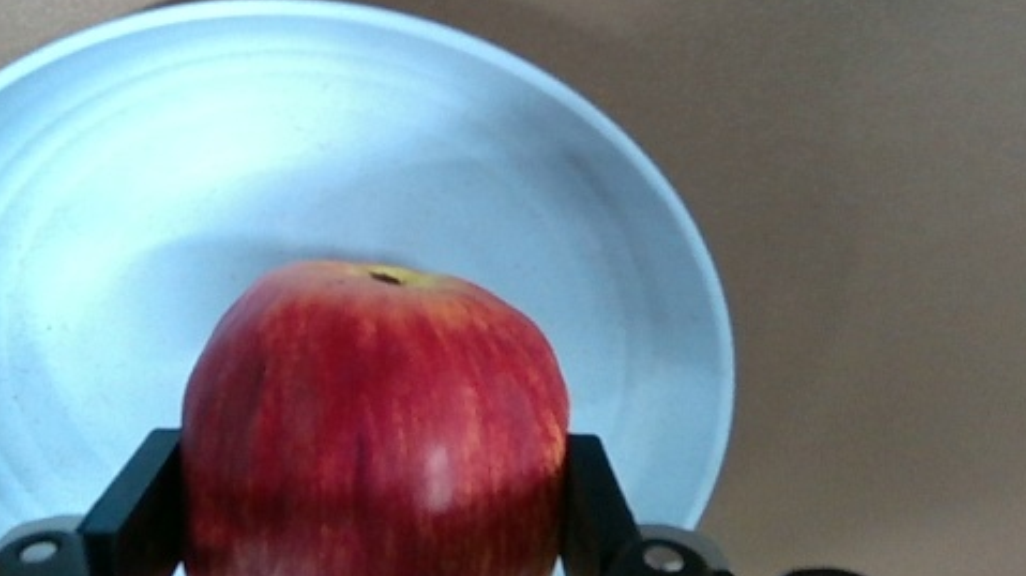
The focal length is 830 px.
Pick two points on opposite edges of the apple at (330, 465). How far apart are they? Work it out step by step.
True span ≈ 6.3 cm
Opposite edges: (184, 454), (559, 483)
Span in the image = sqrt((559 - 184)^2 + (483 - 454)^2) = 376 px
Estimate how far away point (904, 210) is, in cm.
20.0
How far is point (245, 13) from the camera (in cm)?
15.1
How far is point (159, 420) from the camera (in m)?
0.208
